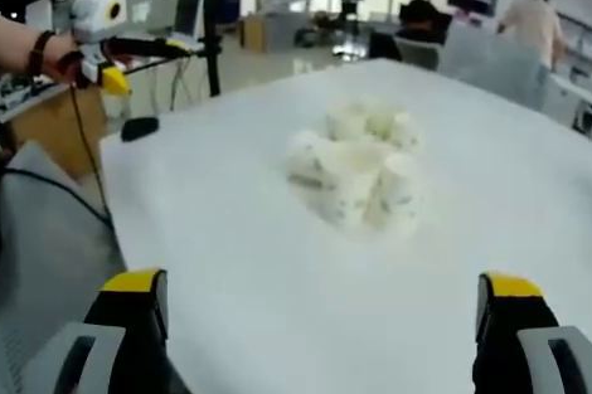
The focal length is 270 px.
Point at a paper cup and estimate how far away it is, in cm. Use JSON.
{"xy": [352, 165], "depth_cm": 29.9}
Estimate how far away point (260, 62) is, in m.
4.302
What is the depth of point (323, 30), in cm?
511.1
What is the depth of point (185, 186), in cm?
36.7
